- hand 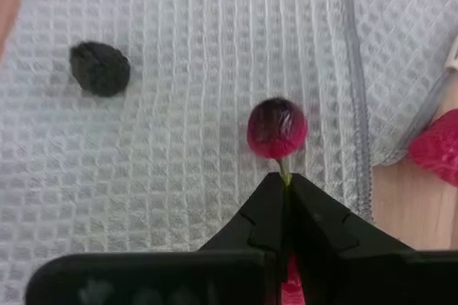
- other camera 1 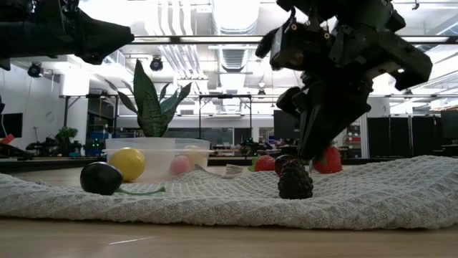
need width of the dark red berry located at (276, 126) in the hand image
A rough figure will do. Approx. 2 centimeters
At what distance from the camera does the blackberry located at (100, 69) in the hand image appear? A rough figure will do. Approx. 13 centimeters
